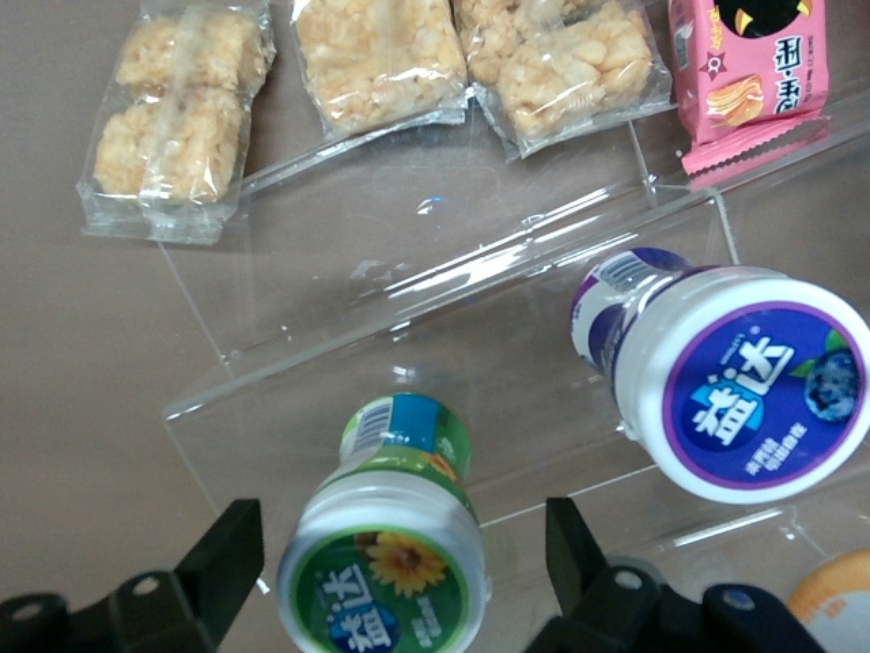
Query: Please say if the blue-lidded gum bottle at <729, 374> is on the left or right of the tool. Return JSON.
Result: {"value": "right"}
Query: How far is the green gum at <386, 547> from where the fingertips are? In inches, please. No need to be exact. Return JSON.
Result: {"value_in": 1}
